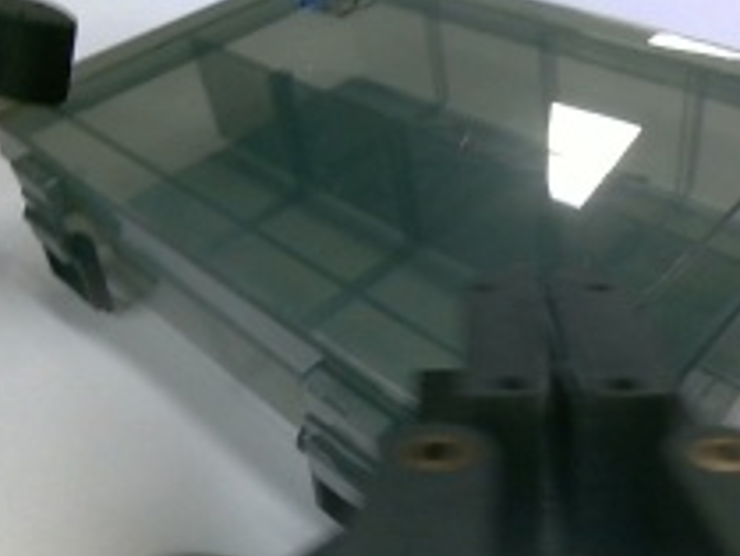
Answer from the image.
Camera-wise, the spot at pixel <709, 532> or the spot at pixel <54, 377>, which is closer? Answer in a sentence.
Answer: The spot at pixel <709, 532> is closest.
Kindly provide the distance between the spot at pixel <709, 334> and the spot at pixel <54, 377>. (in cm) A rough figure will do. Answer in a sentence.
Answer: I'd say 16 cm.
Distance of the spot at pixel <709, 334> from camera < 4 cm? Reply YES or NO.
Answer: NO
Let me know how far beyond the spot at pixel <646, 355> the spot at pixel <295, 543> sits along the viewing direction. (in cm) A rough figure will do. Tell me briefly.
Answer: Roughly 7 cm farther from the camera.
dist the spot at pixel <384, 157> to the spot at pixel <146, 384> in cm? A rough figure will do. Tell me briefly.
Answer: Roughly 8 cm.
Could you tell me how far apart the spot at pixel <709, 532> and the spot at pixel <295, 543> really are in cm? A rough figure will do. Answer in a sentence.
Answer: My estimate is 11 cm.
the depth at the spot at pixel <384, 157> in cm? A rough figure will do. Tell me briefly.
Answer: 21 cm from the camera.
